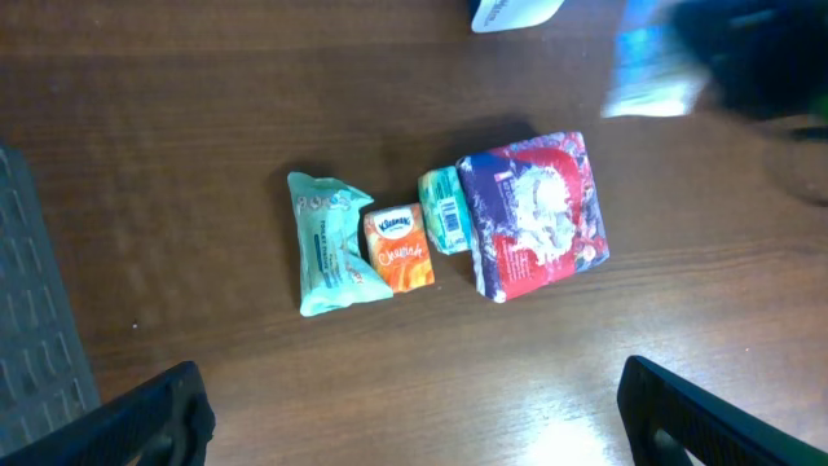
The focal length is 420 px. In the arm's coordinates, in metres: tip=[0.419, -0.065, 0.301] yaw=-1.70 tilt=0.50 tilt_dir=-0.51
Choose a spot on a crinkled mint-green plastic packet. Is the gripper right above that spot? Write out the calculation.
Crinkled mint-green plastic packet: pixel (340, 280)
Where the gripper would land: (351, 274)
Offset right in the image ~ -0.009 m
Offset up in the image ~ -0.004 m
Image right, in the arm's axes = (cos(yaw), sin(yaw)) = (cos(-1.70), sin(-1.70)) = (-0.129, -0.992)
Image up, in the arm's axes = (-sin(yaw), cos(yaw)) = (0.992, -0.129)
Move = offset right * image right + offset up * image up = -0.009 * (-0.129, -0.992) + (-0.004) * (0.992, -0.129) = (-0.003, 0.009) m
New position = tip + move = (0.419, -0.065) + (-0.003, 0.009) = (0.416, -0.056) m
Length of the move = sqrt((-0.003)**2 + 0.009**2) = 0.009 m
Lined up (within 0.02 m)? 0.009 < 0.02, so yes
